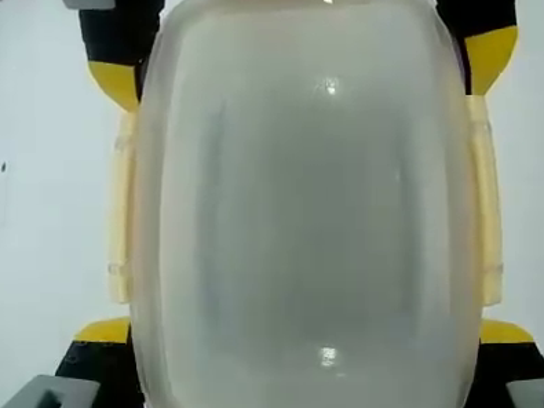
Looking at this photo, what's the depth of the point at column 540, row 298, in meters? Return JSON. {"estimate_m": 0.113}
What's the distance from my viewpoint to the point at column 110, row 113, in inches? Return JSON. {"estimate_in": 7.1}
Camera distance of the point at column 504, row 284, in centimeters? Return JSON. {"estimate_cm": 12.0}
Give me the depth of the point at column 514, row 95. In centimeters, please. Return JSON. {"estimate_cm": 12.8}
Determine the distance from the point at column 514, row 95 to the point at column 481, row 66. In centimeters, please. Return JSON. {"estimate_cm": 10.7}
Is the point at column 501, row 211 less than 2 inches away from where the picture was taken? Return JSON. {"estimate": false}
